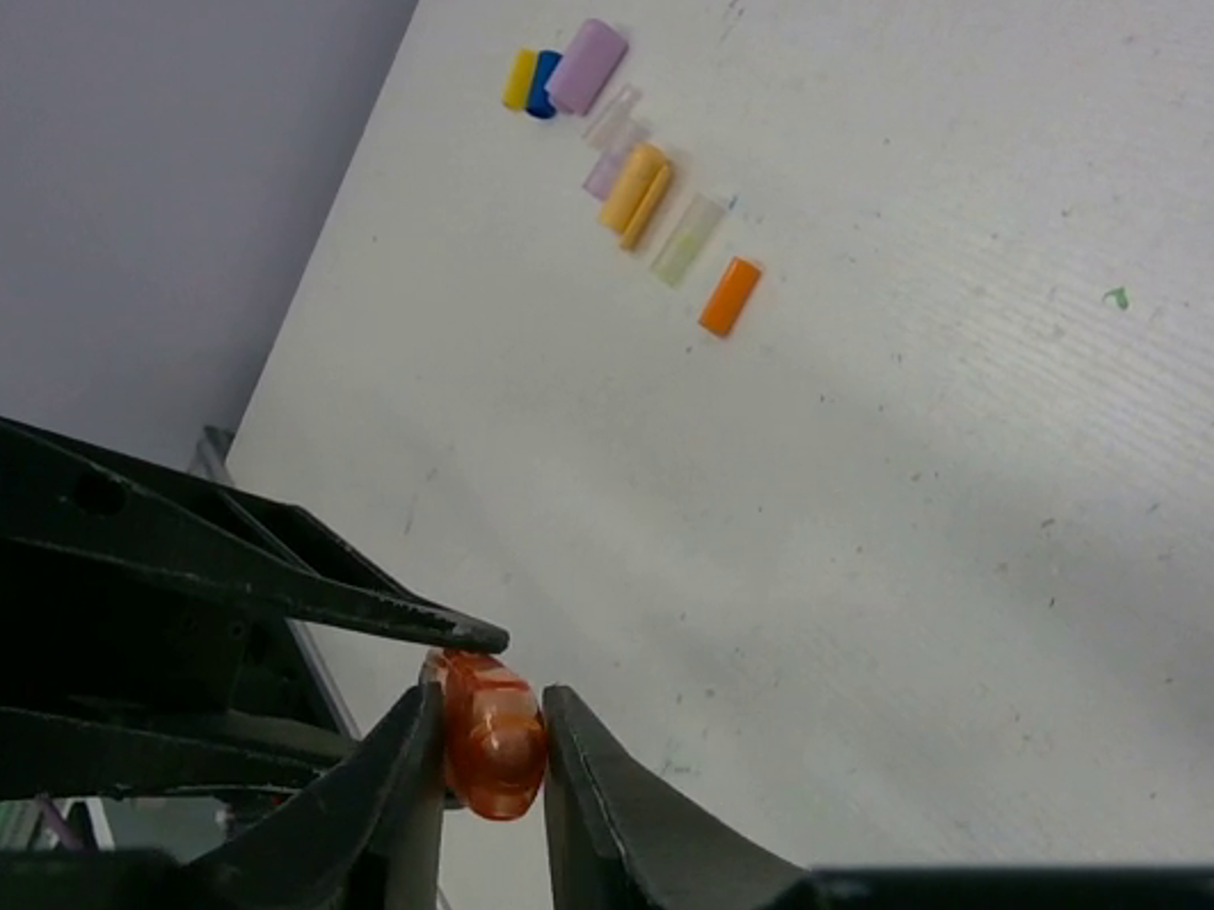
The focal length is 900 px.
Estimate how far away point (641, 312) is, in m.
0.410
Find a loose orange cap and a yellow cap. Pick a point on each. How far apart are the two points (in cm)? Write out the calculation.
Loose orange cap: at (730, 296), depth ≈ 36.5 cm
Yellow cap: at (520, 78), depth ≈ 49.4 cm
Offset in the image plane ≈ 17.7 cm
Depth offset = 49.4 - 36.5 = 12.9 cm
Distance = sqrt(offset in the image plane^2 + depth offset^2) = sqrt(17.7^2 + 12.9^2) = 21.9 cm
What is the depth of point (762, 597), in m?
0.341
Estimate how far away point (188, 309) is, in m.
0.708
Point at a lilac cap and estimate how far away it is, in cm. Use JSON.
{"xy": [588, 62], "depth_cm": 44.1}
